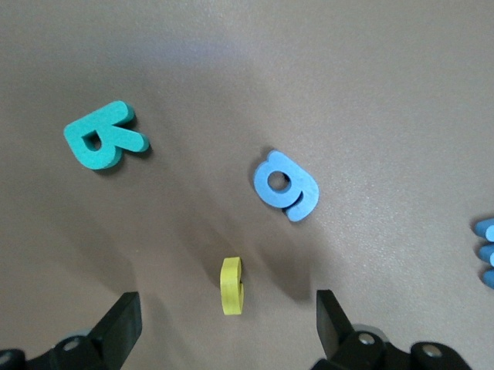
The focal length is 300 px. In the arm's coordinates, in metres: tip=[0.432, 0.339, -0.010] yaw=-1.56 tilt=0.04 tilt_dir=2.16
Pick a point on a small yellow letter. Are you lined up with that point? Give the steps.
Small yellow letter: pixel (232, 286)
Spot straight below the gripper: (228, 294)
Gap right in the picture ≈ 0.005 m
Gap up in the picture ≈ 0.019 m
Picture right, in the arm's axes = (cos(yaw), sin(yaw)) = (cos(-1.56), sin(-1.56)) = (0.011, -1.000)
Picture up, in the arm's axes = (-sin(yaw), cos(yaw)) = (1.000, 0.011)
Move = gap right × picture right + gap up × picture up = 0.005 × (0.011, -1.000) + 0.019 × (1.000, 0.011) = (0.019, -0.005) m
New position = tip + move = (0.432, 0.339) + (0.019, -0.005) = (0.451, 0.334) m
Length of the move = √(0.019² + (-0.005)²) = 0.01965 m
Lined up (within 0.02 m)? 0.01965 < 0.02, so yes
